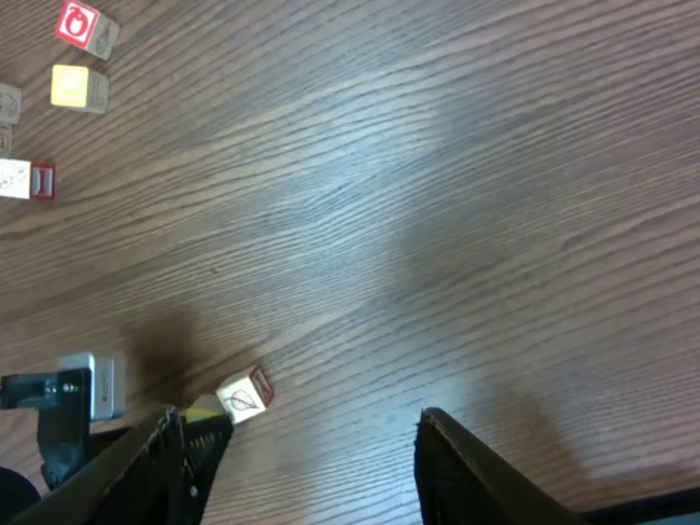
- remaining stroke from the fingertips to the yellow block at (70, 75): 31.5 cm
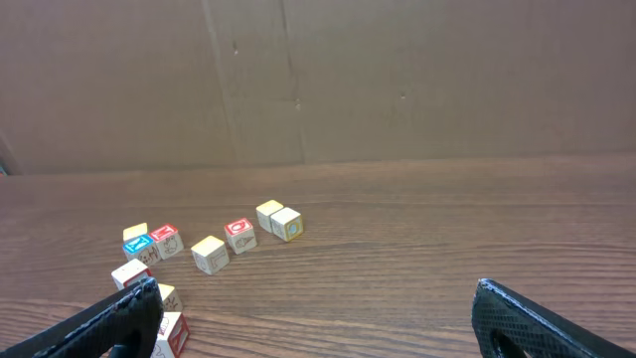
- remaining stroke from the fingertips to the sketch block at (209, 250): 23.9 cm
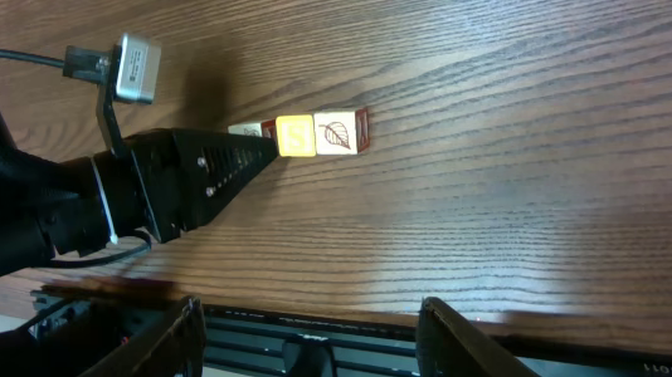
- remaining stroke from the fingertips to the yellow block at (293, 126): 20.9 cm
